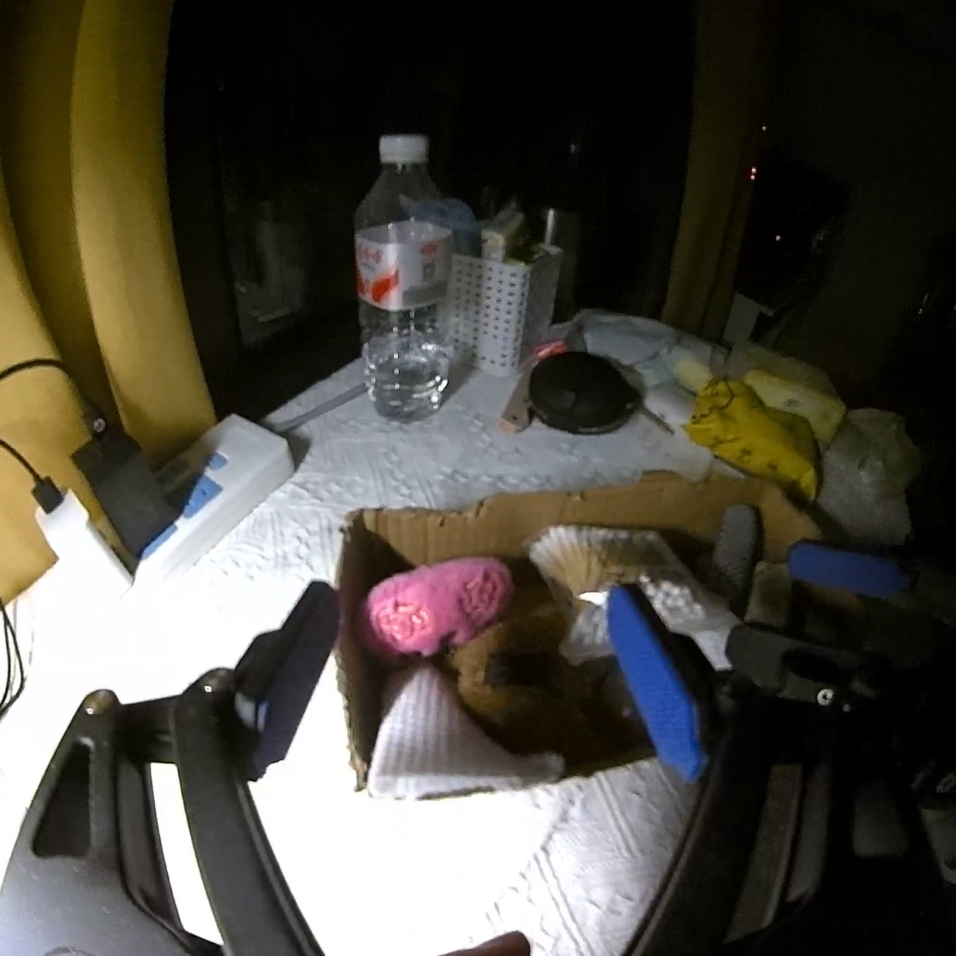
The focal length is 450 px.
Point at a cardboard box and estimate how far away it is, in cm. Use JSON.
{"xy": [384, 543], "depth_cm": 22.0}
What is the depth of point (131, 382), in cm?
21.2
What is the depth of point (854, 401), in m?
1.514
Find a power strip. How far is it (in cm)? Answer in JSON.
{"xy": [217, 482], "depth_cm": 26.9}
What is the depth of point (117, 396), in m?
0.209
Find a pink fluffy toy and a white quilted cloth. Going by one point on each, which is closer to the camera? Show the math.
Pink fluffy toy: at (418, 609), depth ≈ 18.8 cm
White quilted cloth: at (568, 851), depth ≈ 15.1 cm
Compare the depths: 15.1 < 18.8
Closer to the camera: white quilted cloth
